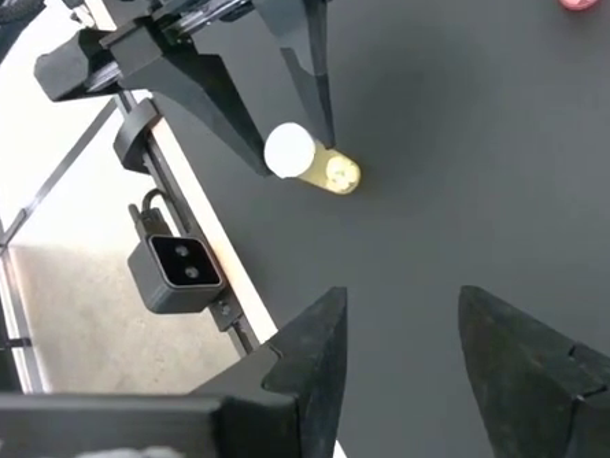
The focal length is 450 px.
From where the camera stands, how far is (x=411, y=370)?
0.763ft

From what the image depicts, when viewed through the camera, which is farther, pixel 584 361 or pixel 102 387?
pixel 102 387

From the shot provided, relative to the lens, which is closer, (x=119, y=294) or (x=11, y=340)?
(x=119, y=294)

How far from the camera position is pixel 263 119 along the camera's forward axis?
319 millimetres

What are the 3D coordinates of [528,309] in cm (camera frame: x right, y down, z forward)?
(10.9, 3.9, 20.3)

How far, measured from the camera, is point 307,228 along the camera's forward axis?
28.5 cm

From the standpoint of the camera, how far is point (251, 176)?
12.53 inches

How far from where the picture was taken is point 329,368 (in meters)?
0.076

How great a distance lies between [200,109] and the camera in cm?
22.2

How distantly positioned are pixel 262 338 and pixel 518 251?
6.61 inches

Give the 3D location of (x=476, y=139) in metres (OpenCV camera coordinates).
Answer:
(0.093, -0.049, 0.230)

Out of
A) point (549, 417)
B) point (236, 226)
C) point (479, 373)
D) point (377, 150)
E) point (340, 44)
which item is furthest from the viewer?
point (236, 226)

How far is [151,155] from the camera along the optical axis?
0.389 m

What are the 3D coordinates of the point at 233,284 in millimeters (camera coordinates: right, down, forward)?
(-47, 38, 311)

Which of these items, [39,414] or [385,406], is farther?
[385,406]

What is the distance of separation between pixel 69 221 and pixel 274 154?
210.8cm

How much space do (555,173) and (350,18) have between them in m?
0.169

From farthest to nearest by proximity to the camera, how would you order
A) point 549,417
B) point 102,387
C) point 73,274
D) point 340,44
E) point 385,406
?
point 73,274
point 102,387
point 340,44
point 385,406
point 549,417

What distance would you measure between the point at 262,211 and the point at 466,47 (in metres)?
0.165

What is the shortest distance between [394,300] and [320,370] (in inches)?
7.22

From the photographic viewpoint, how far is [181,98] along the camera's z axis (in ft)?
0.721

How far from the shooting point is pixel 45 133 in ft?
7.550

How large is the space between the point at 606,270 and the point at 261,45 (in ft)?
0.888
